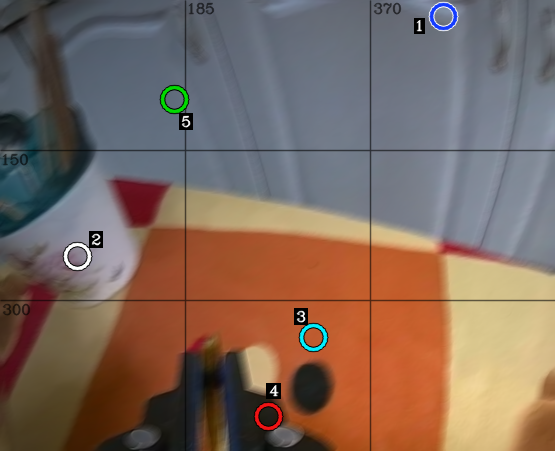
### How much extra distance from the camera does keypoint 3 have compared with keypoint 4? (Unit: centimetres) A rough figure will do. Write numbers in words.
sixteen centimetres

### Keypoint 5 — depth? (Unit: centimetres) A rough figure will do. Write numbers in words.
sixty-four centimetres

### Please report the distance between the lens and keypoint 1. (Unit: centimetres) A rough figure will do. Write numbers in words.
thirty-nine centimetres

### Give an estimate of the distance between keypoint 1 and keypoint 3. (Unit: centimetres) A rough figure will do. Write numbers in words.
forty-two centimetres

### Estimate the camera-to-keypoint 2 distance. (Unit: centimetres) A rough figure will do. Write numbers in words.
twenty-five centimetres

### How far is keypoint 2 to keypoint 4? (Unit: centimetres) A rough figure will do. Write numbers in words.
twenty-two centimetres

